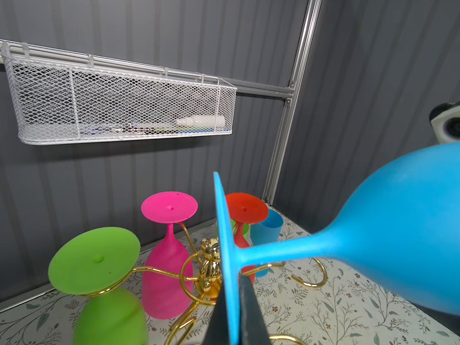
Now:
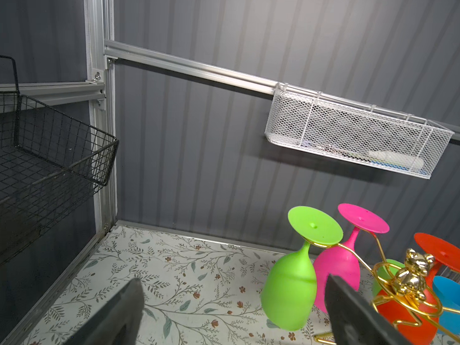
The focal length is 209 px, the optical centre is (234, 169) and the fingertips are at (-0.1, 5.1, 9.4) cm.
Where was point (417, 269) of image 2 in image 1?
[213, 257]
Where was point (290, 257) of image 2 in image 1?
[89, 313]
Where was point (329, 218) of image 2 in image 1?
[125, 232]
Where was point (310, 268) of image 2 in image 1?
[122, 304]
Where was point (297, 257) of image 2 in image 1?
[95, 311]
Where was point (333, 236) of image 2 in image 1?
[124, 266]
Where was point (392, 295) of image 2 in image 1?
[198, 299]
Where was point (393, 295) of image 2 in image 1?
[198, 299]
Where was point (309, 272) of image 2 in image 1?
[122, 312]
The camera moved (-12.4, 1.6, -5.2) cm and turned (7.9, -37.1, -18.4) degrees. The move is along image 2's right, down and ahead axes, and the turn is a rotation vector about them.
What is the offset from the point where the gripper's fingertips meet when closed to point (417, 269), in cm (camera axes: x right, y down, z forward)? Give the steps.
Same point in image 1: (213, 257)
Lens distortion: small
With the camera's turn undone = (213, 257) rotated by (-7.9, 37.1, 18.4) degrees = (322, 317)
Shift in x = 322 - 417 = -95 px
Pixels from centre = 322 - 234 = 88 px
Depth = (focal length * move right - pixels from centre * move ahead) / shift = (209 * (-12.4) - 88 * (-5.2)) / (-95) = (-2591.6 - (-457.6)) / (-95) = -2134 / (-95) = 22.5 cm
Right of the camera ~ 19.7 cm
Down from the camera ~ 10.1 cm
Offset = (right, down, depth) - fingertips = (19.7, 10.1, 22.5) - (-0.1, 5.1, 9.4) = (19.8, 5.0, 13.1) cm
Between the fingers? no
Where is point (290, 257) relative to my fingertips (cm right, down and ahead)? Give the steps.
Same point in image 1: (89, 313)
Lens distortion: small
With the camera's turn undone = (89, 313) rotated by (-7.9, 37.1, 18.4) degrees = (202, 291)
Shift in x = 202 - 290 = -88 px
Pixels from centre = 202 - 234 = -32 px
Depth = (focal length * move right - pixels from centre * move ahead) / shift = (209 * (-12.4) - (-32) * (-5.2)) / (-88) = (-2591.6 - 166.4) / (-88) = -2758 / (-88) = 31.3 cm
Right of the camera ~ 8.4 cm
Down from the camera ~ 12.4 cm
Offset = (right, down, depth) - fingertips = (8.4, 12.4, 31.3) - (-0.1, 5.1, 9.4) = (8.5, 7.3, 21.9) cm
Between the fingers? no
